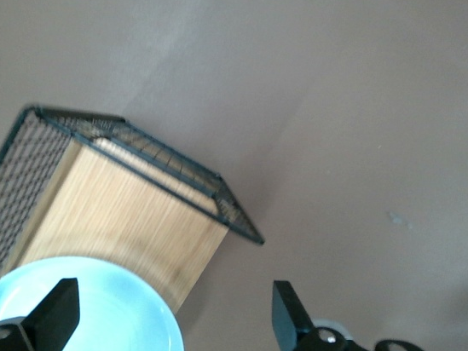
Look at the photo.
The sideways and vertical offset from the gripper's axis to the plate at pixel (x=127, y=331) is 5.3 cm left and 9.8 cm down.
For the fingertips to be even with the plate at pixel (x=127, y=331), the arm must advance 11.5 cm.
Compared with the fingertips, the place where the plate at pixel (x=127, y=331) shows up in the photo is lower.
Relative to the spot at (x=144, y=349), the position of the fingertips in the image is higher.
